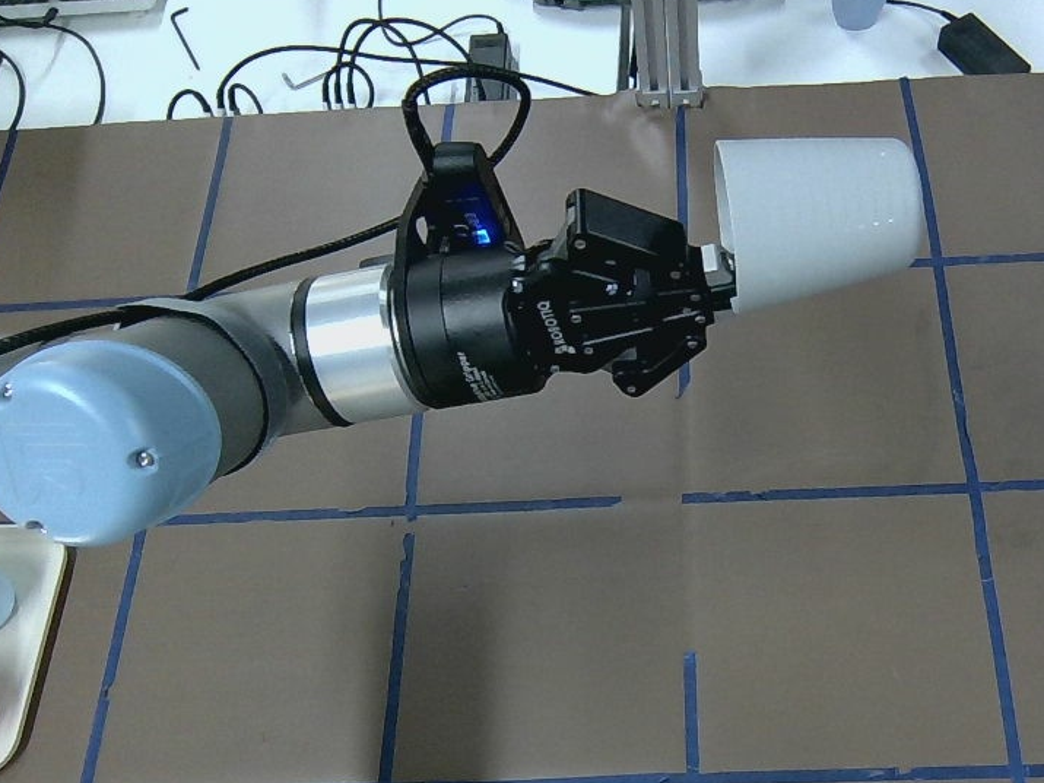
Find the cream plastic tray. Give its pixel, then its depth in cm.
(9, 663), 85.2 cm
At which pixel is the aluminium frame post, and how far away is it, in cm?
(668, 47), 99.7 cm
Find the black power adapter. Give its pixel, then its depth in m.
(971, 44), 1.155 m
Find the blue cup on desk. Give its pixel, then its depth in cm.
(854, 9), 117.9 cm
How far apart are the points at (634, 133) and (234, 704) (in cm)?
67.2
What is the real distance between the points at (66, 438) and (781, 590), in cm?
57.0
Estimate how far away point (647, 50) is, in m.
0.998
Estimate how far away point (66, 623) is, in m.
0.869
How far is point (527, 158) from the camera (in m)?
1.052
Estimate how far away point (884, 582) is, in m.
0.841
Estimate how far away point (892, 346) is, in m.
0.938
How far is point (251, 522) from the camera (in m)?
0.896
